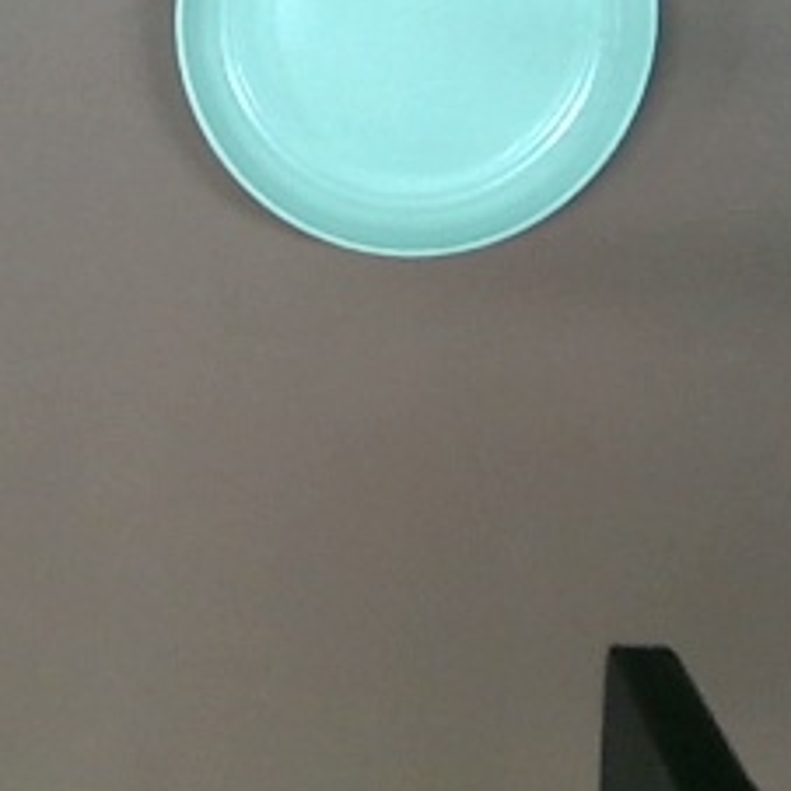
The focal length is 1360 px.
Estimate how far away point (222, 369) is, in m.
0.625
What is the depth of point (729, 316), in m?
0.613
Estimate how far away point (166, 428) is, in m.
0.634
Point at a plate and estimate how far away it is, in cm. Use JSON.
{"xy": [421, 12], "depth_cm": 57.7}
